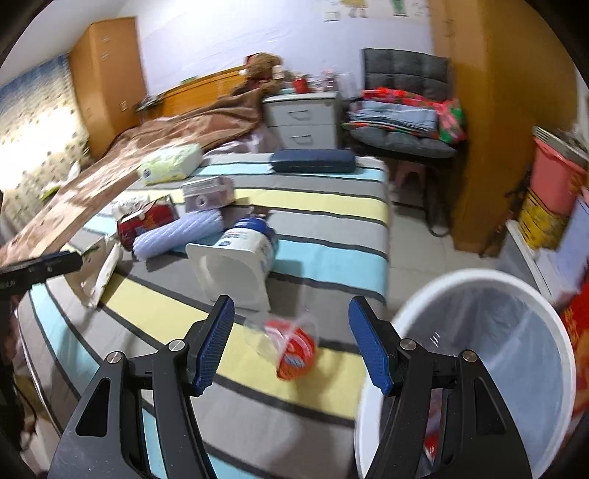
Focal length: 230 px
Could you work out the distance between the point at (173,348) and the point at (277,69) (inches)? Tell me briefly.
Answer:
They're about 53.9 inches apart.
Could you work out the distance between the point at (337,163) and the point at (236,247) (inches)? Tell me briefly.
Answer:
They're about 9.8 inches apart.
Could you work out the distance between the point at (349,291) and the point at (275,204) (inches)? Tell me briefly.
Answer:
They're about 6.3 inches apart.
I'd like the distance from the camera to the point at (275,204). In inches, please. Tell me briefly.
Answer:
11.4 inches, roughly.
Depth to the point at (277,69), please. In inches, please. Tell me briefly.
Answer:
Maybe 39.0 inches.
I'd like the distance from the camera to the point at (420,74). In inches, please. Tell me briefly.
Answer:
Close to 26.4 inches.
